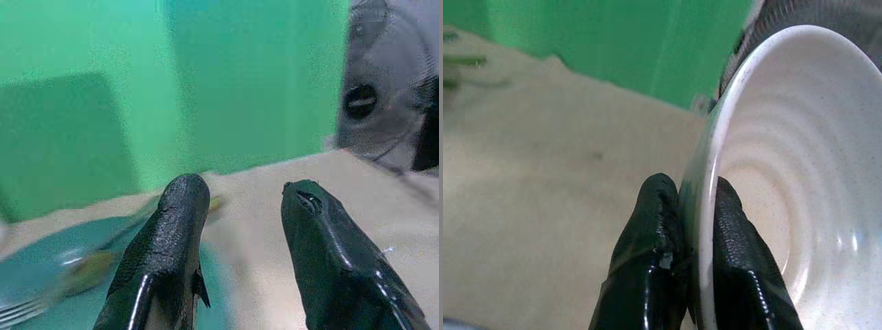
Input: what is distance of the white ridged bowl at 785,178 to the camera
Options: 75 millimetres | 148 millimetres | 38 millimetres
Output: 148 millimetres
Input: What is the distance between the camera and the spot at 534,144?
Options: 161 millimetres | 844 millimetres | 279 millimetres | 486 millimetres
Output: 279 millimetres
Input: I want to know how far the spot at 456,300 is from the camera.
Options: 171 millimetres | 351 millimetres | 120 millimetres | 245 millimetres
Output: 171 millimetres
